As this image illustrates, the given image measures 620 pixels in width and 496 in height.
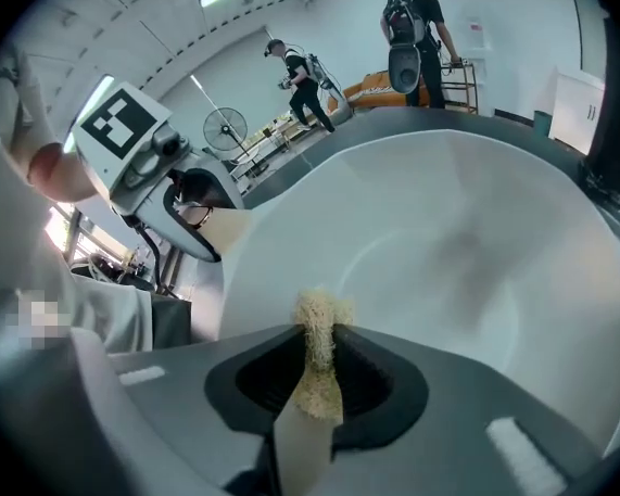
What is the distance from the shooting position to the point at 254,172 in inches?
126.91

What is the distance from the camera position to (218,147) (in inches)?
99.33

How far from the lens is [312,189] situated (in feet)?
0.50

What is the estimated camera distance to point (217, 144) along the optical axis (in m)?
2.49

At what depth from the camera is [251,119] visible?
2.81 meters

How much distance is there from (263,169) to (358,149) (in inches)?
137.82

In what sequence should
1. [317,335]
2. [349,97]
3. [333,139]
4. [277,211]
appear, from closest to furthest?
1. [317,335]
2. [277,211]
3. [333,139]
4. [349,97]

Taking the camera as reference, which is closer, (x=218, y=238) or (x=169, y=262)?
(x=218, y=238)

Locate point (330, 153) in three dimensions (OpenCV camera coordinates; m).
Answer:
(0.033, -0.156, 0.245)

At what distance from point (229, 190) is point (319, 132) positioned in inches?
135.25

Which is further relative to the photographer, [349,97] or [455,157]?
[349,97]

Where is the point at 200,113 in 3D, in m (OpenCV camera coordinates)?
(-2.184, -2.584, 2.303)

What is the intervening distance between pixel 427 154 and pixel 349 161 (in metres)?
0.08

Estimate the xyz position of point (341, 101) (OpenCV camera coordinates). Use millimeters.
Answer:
(537, -2705, 2347)

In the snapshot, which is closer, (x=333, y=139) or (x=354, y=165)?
(x=354, y=165)

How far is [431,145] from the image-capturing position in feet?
0.40

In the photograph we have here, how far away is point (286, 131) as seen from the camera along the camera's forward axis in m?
2.87

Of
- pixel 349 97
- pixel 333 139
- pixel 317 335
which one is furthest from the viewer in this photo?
pixel 349 97

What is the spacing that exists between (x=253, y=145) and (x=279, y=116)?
86.6cm

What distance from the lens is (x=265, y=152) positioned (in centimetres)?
328.1

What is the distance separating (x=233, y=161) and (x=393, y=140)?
295.2cm

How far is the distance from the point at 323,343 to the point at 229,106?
4099 mm

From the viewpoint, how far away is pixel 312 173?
0.488ft
